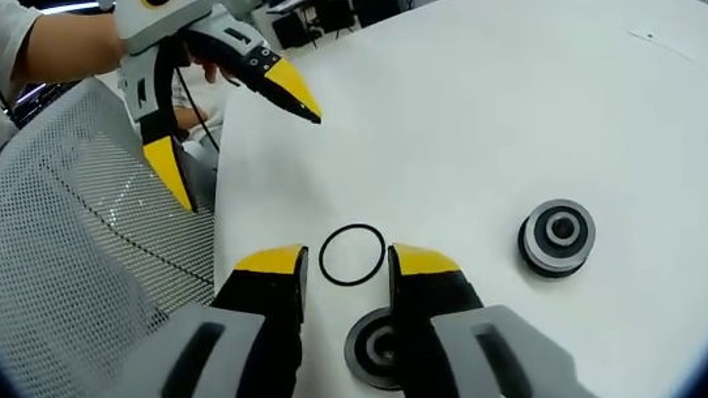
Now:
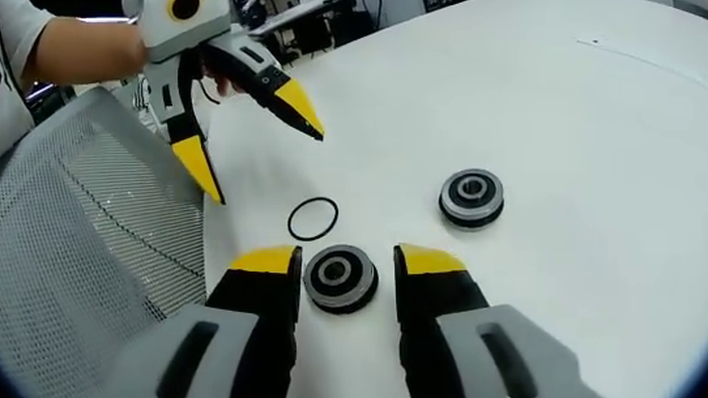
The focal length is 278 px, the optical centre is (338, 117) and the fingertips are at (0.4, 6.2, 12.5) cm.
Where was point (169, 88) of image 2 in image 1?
[144, 82]
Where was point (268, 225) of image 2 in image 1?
[284, 226]
